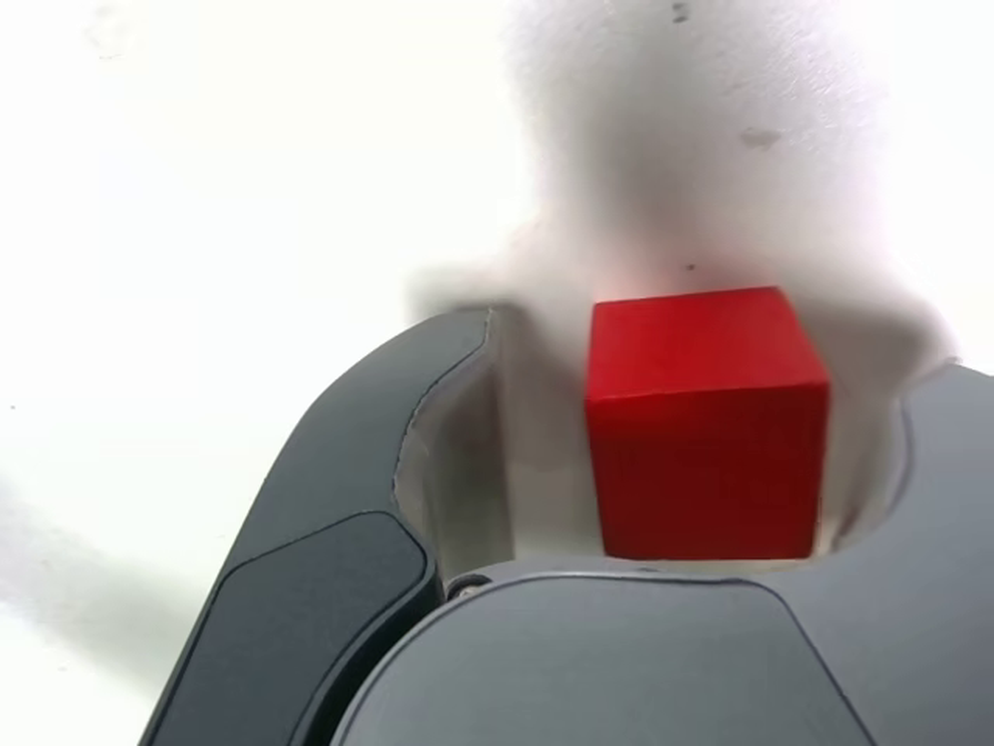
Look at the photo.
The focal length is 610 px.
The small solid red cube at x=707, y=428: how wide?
1.6 inches
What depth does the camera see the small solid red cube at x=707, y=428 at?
4.1 inches
